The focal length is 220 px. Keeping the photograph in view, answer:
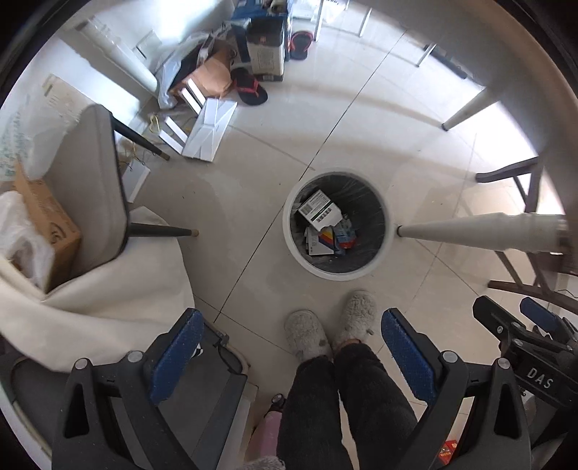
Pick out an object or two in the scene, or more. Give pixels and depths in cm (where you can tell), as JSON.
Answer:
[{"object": "cardboard box", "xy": [47, 224]}, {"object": "grey chair", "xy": [90, 188]}, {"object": "round white trash bin", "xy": [387, 231], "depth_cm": 47.9}, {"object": "barcode", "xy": [307, 209], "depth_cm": 54.5}]

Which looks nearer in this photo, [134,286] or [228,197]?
[134,286]

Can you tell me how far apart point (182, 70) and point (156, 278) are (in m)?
0.725

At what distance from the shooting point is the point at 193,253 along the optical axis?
0.744 meters

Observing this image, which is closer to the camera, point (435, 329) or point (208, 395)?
point (208, 395)

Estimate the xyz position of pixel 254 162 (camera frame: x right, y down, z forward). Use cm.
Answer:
(-13.0, -29.5, 73.6)

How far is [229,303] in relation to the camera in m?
0.748

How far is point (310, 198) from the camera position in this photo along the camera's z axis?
54.6cm

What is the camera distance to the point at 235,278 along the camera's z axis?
746 mm

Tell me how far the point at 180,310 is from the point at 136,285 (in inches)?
7.00

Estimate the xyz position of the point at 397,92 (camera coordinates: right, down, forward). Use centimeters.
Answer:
(47.2, -67.9, 72.5)

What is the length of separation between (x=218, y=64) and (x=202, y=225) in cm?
62.7

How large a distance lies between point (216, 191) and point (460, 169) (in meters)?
1.031

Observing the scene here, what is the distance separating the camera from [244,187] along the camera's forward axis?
0.738 meters

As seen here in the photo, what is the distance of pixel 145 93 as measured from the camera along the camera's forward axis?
57.1 centimetres

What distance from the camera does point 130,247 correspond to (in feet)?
1.335

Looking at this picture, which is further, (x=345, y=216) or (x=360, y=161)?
(x=360, y=161)

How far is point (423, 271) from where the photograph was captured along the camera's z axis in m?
0.745
